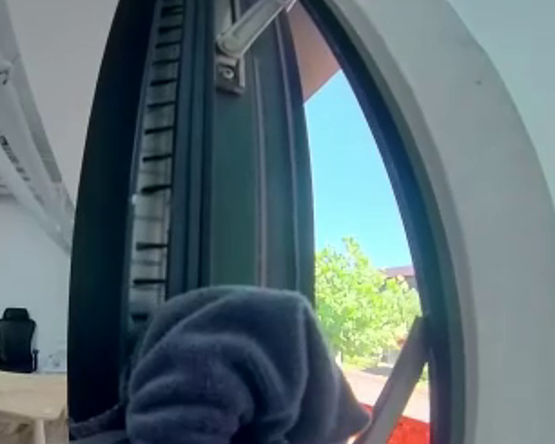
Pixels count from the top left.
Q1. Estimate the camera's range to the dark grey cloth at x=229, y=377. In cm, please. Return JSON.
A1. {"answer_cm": 7.8}

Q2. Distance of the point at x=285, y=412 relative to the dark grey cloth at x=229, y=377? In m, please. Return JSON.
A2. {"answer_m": 0.026}

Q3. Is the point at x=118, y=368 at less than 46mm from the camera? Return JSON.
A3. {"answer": false}

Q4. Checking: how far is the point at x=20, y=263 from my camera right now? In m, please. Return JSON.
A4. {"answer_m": 2.468}

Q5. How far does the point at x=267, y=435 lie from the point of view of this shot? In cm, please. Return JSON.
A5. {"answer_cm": 8.0}

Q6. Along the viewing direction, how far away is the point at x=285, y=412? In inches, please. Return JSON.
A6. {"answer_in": 3.3}

